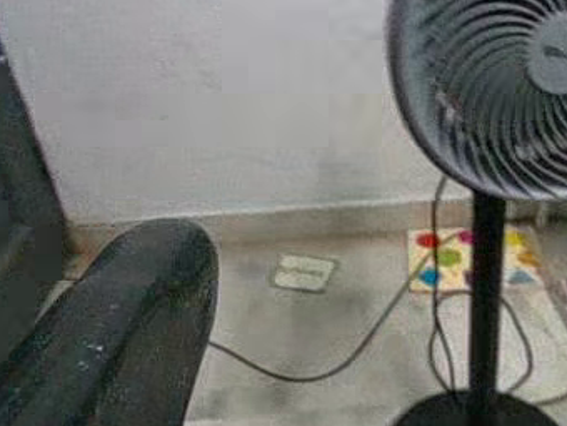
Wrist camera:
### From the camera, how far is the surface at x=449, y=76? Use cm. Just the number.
51.1

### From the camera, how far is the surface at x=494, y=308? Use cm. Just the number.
74.9

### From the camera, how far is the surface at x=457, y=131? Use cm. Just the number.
52.5

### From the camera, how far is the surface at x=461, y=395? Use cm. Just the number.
99.8

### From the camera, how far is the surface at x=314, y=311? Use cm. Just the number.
121.8

